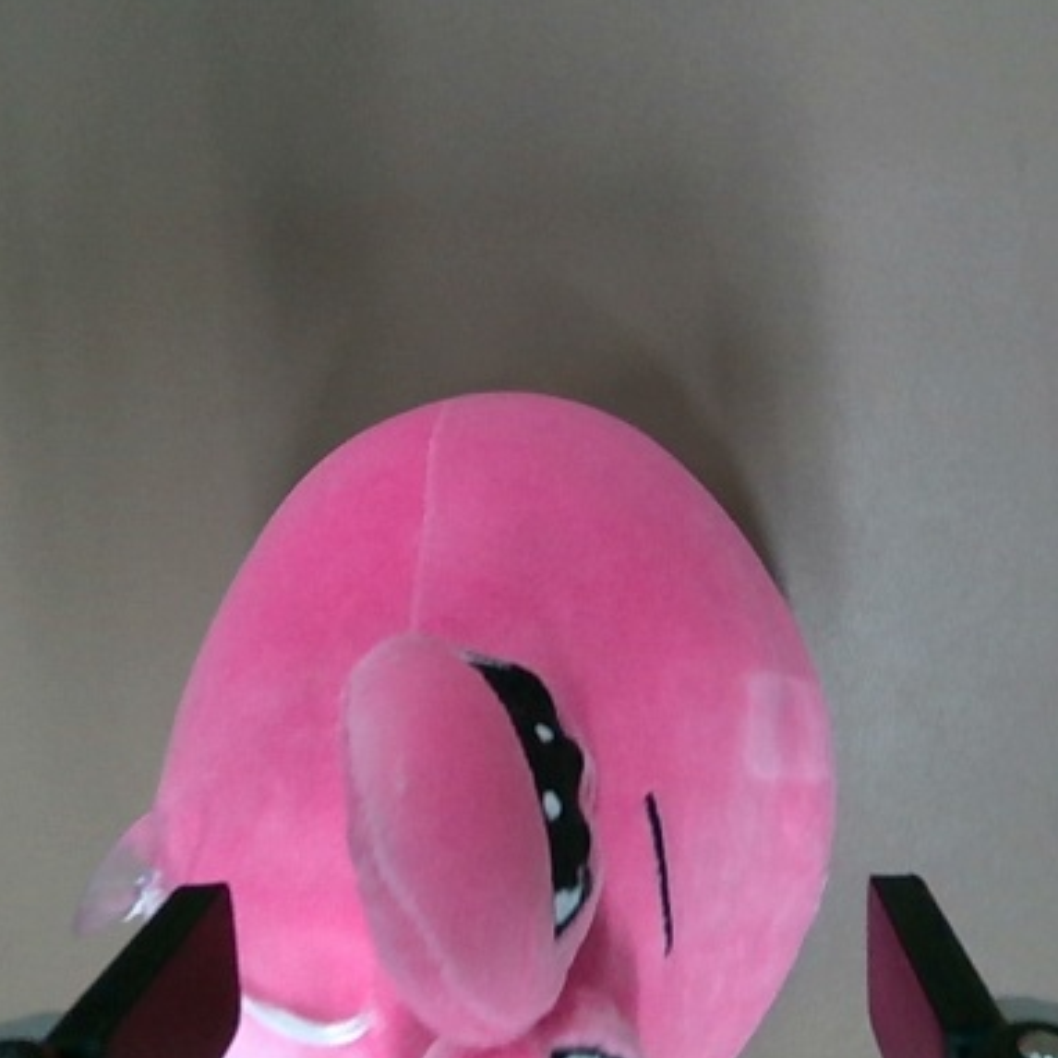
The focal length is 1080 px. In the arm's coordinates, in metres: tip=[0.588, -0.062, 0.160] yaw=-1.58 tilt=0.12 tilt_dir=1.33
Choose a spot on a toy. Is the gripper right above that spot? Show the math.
Toy: at (494, 754)
Going straight down, the gripper lands at: (553, 898)
Error right in the image ~ -0.008 m
Error up in the image ~ 0.022 m
Image right, in the arm's axes = (cos(yaw), sin(yaw)) = (cos(-1.58), sin(-1.58)) = (-0.009, -1.000)
Image up, in the arm's axes = (-sin(yaw), cos(yaw)) = (1.000, -0.009)
Move = error right * image right + error up * image up = -0.008 * (-0.009, -1.000) + 0.022 * (1.000, -0.009) = (0.022, 0.008) m
Goal = tip + move = (0.588, -0.062) + (0.022, 0.008) = (0.610, -0.054) m
Distance to move = sqrt(0.022**2 + 0.008**2) = 0.023 m
Lined up (within 0.02 m)? 0.023 >= 0.02, so no
